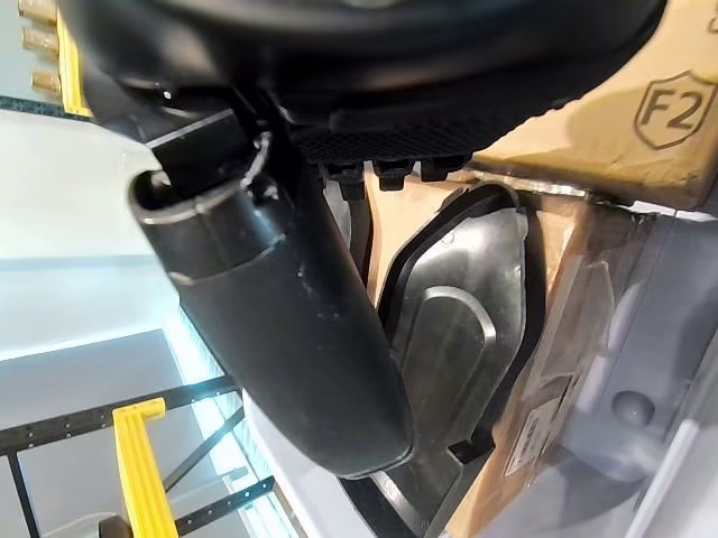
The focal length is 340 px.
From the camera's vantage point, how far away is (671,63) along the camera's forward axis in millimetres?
140

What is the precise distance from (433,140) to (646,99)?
15.1 cm

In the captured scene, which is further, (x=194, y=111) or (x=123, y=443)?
(x=123, y=443)

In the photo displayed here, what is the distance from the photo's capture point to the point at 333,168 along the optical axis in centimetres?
8.9

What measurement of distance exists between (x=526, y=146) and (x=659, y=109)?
5.8 centimetres

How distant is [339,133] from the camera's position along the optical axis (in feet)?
0.200

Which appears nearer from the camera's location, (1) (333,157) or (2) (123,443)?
(1) (333,157)

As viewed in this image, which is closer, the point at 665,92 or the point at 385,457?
the point at 385,457

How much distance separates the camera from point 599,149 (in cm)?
16.5

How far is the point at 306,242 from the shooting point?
63 millimetres

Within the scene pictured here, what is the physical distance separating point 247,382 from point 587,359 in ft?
1.217

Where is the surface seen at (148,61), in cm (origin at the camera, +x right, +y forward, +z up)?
(-2.9, 4.6, 3.0)

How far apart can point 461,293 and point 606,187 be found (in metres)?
0.105

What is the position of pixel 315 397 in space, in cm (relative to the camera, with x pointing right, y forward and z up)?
(-0.9, 7.6, -2.7)

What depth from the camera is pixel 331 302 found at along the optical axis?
69mm

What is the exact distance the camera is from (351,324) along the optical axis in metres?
0.074

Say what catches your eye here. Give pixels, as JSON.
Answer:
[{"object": "cardboard carton", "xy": [606, 101]}]

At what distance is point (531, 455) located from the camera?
33.1 centimetres
